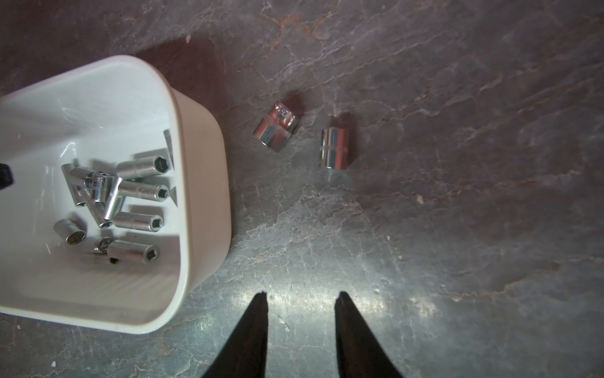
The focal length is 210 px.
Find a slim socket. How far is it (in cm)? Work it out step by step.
Position in the image: (122, 249)
Edge pixels: (107, 247), (158, 256)
Size in pixels = √((158 - 107)² + (256 - 247)²) = 52 px
Physical size ≈ 5.1 cm
Depth = focal length × physical size / size in pixels = 210 × 5.1 / 52 = 20.6 cm
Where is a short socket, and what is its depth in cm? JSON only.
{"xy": [70, 231], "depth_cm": 22.8}
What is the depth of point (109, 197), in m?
0.215
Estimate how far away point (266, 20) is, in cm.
17.3
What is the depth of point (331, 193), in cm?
16.2
